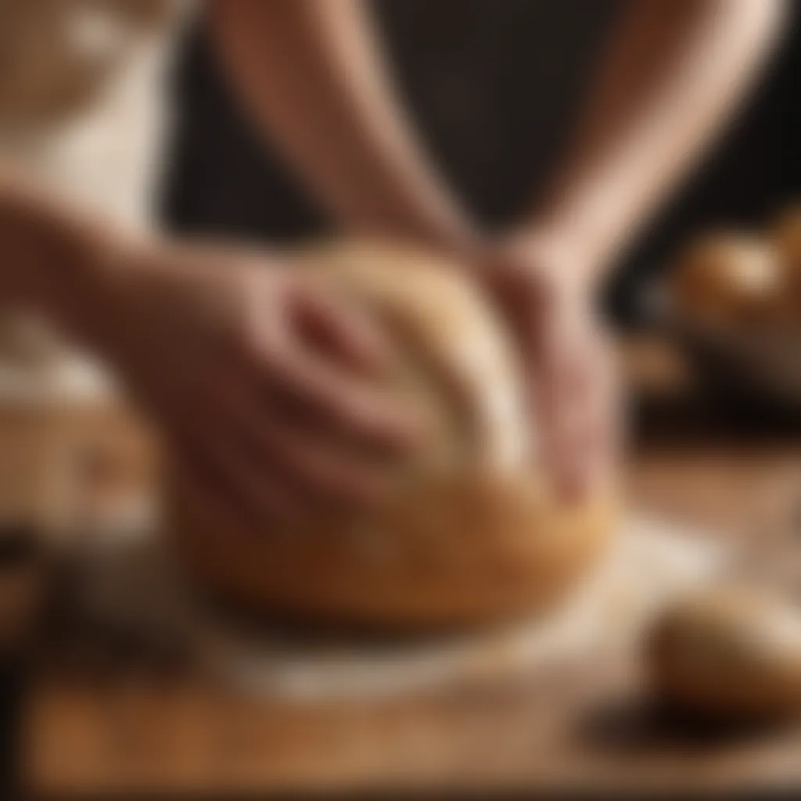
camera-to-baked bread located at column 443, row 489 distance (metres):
1.4
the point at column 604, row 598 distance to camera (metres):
1.4
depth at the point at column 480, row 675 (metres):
1.3
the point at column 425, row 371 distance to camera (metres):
1.4
